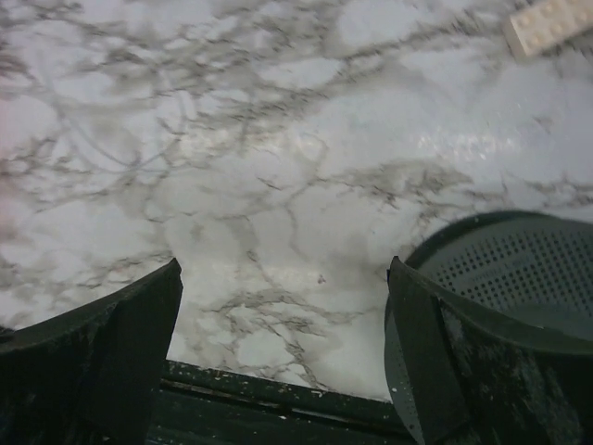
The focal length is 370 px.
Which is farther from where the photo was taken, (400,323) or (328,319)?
(328,319)

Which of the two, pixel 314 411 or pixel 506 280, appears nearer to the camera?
pixel 506 280

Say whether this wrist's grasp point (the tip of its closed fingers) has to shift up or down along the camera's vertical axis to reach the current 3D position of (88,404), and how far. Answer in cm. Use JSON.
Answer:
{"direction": "down", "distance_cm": 2.2}

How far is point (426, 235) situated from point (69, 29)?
1.320ft

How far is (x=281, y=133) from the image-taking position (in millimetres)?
328

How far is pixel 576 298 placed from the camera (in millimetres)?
228

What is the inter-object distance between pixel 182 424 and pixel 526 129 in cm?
43.4

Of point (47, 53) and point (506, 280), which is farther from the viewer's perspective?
point (47, 53)

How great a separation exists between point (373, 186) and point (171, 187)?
195mm

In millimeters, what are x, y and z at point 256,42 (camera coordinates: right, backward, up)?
(-38, -323, 163)

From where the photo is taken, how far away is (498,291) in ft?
0.775

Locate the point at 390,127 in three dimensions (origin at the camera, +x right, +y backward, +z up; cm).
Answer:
(7.7, -30.6, 8.2)

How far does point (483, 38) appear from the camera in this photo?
0.928 ft

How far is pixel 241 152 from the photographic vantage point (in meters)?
0.338

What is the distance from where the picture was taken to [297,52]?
316mm

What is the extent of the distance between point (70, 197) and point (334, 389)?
1.109ft

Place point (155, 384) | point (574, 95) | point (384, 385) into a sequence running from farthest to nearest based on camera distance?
point (384, 385), point (574, 95), point (155, 384)

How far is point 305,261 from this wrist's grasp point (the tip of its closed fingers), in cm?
18.8

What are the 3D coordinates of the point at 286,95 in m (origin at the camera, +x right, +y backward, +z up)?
(-0.011, -0.323, 0.115)

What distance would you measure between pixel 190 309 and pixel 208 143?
0.167 metres

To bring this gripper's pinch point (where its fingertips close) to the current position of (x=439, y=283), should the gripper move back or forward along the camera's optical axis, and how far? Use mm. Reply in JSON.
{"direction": "forward", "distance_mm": 96}

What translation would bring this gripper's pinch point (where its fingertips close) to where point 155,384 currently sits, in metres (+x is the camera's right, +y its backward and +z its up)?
(-0.042, 0.028, -0.034)

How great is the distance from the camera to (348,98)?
12.25 inches

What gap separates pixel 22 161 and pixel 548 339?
0.489 m

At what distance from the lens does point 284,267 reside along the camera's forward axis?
1.120 ft

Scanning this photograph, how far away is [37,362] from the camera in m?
0.068

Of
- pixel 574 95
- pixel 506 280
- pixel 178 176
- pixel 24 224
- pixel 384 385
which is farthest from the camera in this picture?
pixel 24 224
